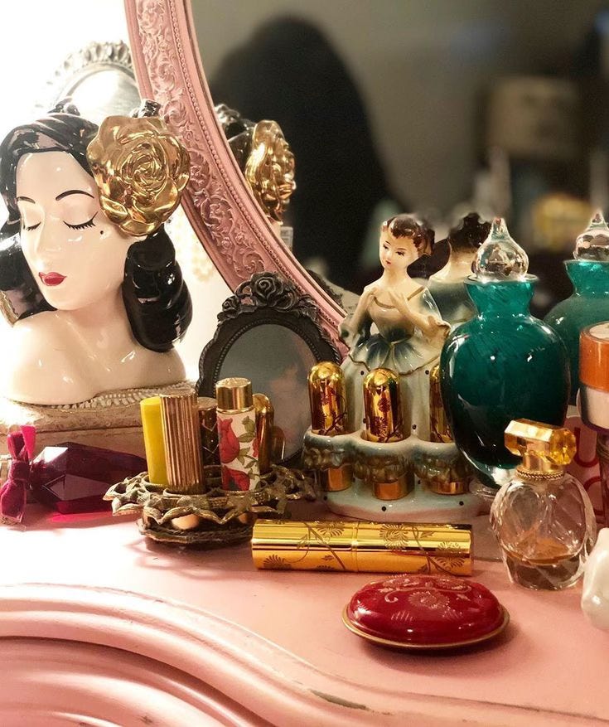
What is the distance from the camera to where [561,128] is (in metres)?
0.78

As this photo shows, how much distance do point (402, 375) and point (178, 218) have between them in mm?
402

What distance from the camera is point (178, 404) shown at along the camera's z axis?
644 mm

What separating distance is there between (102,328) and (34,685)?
0.36 m

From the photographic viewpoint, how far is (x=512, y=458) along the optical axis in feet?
2.01

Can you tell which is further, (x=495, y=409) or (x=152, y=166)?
(x=152, y=166)

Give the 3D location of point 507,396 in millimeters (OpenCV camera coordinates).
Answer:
(143, 23, 593)

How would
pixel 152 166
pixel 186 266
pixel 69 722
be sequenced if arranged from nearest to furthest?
pixel 69 722 < pixel 152 166 < pixel 186 266

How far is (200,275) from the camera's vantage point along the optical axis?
957 millimetres

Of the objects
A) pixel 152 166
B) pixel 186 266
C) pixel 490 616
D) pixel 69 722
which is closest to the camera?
pixel 490 616

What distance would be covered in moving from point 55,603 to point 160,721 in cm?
11

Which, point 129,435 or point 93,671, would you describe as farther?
point 129,435

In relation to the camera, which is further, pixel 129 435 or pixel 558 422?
pixel 129 435

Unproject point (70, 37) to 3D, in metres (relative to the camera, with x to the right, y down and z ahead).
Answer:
(-0.29, -0.40, 1.03)

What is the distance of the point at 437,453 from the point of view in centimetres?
65

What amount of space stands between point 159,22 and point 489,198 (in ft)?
1.31

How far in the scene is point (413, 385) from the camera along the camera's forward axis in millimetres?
667

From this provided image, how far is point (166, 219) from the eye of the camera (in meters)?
0.81

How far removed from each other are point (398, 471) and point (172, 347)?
32 centimetres

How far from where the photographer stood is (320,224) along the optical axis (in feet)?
2.87

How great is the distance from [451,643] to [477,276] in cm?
27

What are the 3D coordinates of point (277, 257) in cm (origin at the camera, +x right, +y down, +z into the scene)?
(-3, -11, 89)

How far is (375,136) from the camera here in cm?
84
